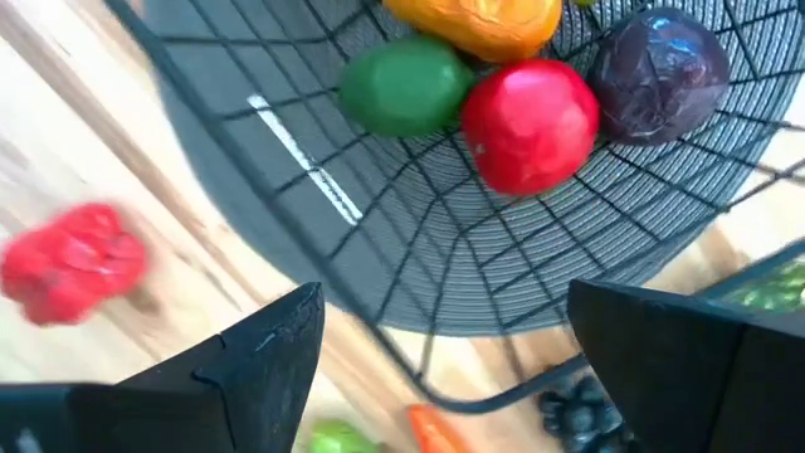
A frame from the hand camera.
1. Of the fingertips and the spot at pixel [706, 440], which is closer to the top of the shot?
The fingertips are nearer the top of the shot than the spot at pixel [706, 440].
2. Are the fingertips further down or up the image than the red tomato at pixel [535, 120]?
In the image, the fingertips appear further down.
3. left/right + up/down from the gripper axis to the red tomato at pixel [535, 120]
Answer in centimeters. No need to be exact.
Shift 5 cm to the right and 4 cm up.
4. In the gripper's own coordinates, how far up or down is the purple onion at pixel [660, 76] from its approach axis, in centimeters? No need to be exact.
Move 6 cm up.
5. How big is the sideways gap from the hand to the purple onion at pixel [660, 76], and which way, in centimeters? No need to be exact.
From here, 10 cm to the right.
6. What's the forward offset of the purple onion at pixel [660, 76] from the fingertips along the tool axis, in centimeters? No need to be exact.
Approx. 10 cm.
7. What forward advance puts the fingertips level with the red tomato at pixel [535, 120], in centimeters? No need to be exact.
9 cm.
